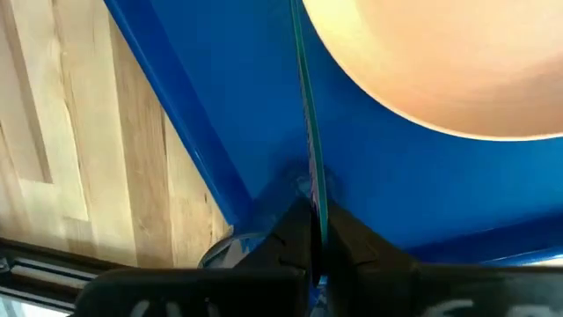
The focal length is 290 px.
(1) Determine whether point (338,235) or point (86,176) is closer to the camera.
Solution: Point (338,235), I think.
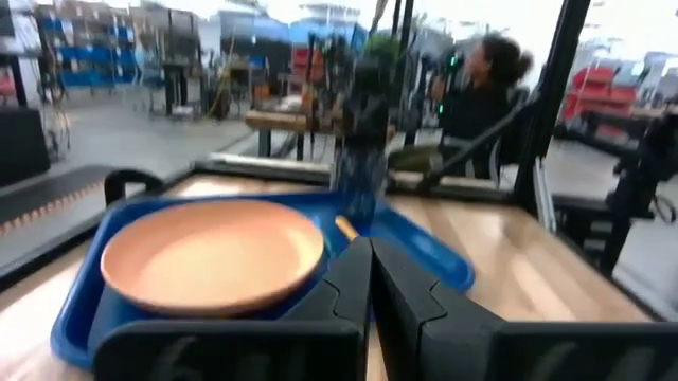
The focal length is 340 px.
(2) Determine whether point (635,50) or point (273,194) is closer to the camera.
Solution: Point (273,194), I think.
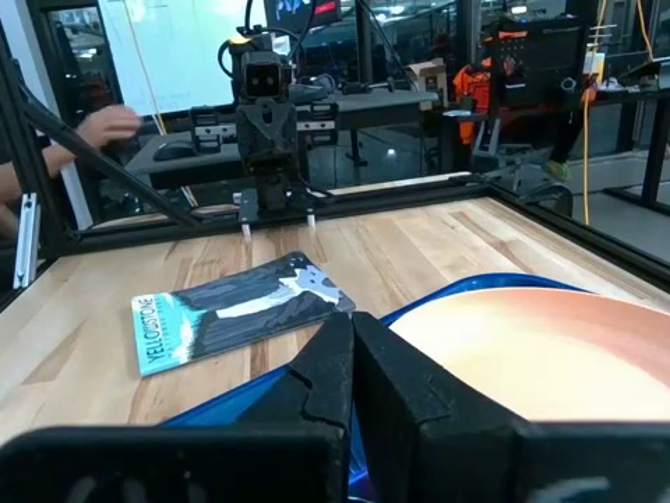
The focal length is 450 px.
(3) Determine whether point (177,337) or point (603,84) is closer to the camera.
Solution: Point (177,337), I think.
